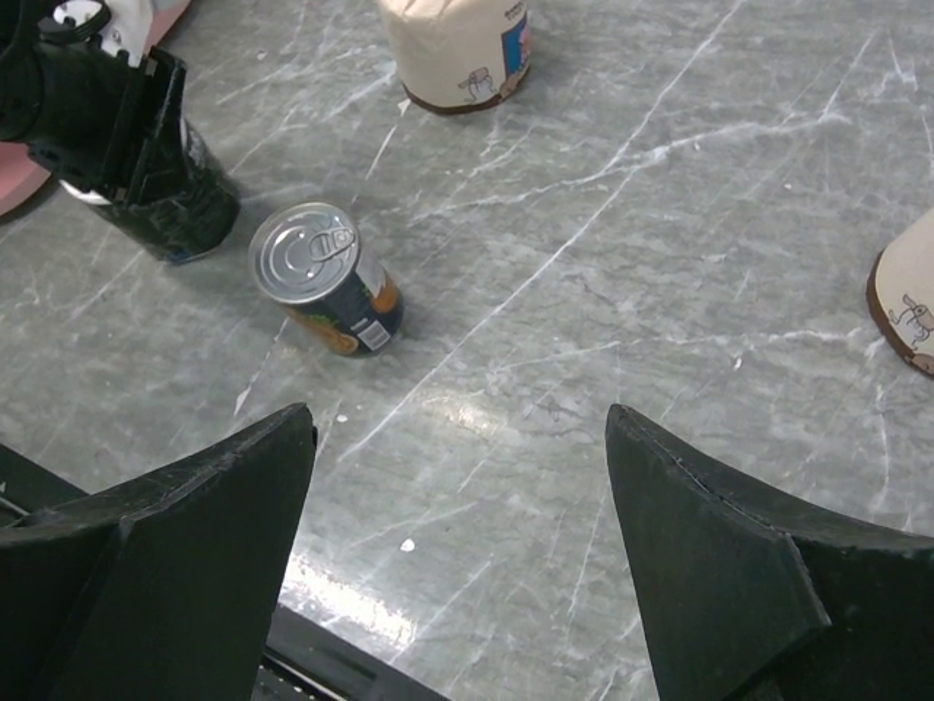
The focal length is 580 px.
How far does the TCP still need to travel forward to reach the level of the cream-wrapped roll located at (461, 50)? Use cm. 38.2 centimeters
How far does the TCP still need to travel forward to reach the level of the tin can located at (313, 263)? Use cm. 18.9 centimeters
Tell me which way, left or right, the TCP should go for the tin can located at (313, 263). left
